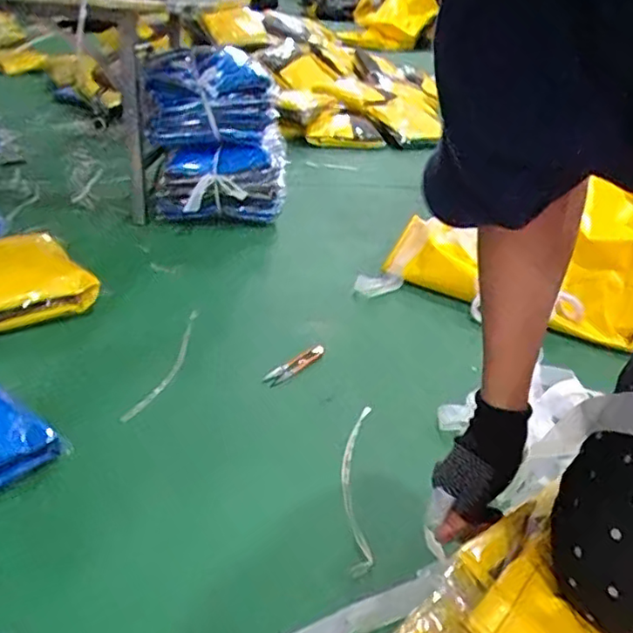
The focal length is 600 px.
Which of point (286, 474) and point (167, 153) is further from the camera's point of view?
point (167, 153)

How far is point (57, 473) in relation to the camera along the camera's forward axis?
0.702 metres

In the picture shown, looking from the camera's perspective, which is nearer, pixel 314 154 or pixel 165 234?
pixel 165 234

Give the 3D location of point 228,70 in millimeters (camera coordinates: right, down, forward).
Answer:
(-194, -545, 1335)

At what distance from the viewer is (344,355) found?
956 mm

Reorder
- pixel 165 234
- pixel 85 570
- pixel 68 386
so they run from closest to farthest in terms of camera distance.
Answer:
pixel 85 570 → pixel 68 386 → pixel 165 234

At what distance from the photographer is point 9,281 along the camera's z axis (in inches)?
38.39

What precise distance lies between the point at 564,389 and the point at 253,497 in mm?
454

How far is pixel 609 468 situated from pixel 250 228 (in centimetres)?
109.0

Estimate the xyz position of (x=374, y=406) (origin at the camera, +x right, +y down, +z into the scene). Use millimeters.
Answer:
(81, 126, 843)

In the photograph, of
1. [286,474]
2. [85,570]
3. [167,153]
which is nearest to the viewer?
[85,570]

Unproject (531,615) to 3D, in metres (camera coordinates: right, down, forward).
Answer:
(0.133, 0.186, 0.374)

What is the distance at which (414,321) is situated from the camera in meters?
1.076

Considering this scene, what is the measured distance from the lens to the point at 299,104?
7.618 ft

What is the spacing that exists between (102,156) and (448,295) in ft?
4.216

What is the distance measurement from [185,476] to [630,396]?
1.707ft

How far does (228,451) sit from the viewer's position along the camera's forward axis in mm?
772

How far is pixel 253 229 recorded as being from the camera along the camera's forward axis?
136.2 cm

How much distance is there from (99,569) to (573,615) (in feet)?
1.550

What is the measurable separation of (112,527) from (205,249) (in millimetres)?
694

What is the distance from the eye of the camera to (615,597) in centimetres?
34.2

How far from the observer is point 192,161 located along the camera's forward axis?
135.3 centimetres
